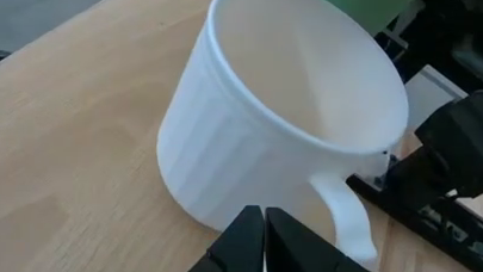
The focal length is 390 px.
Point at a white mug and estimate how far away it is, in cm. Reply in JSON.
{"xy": [301, 116], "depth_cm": 17.0}
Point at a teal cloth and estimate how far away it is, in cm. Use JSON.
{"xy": [372, 4], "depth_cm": 21.0}
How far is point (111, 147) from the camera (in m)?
0.194
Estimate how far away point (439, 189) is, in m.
0.420
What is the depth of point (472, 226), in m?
0.478
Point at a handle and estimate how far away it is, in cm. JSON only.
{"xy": [342, 203], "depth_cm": 12.9}
